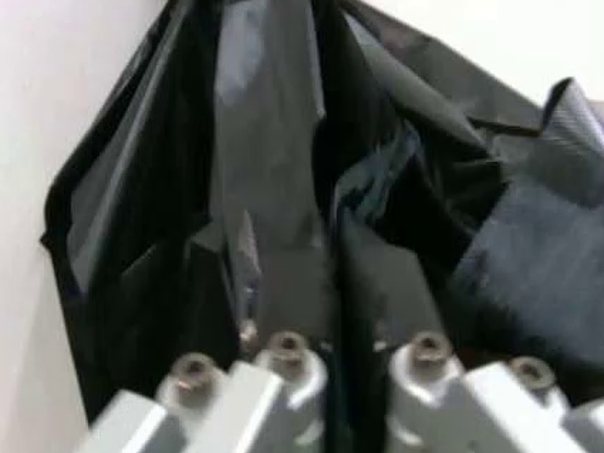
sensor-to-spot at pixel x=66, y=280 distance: 28cm
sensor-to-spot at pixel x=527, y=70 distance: 56cm
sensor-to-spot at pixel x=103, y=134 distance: 28cm
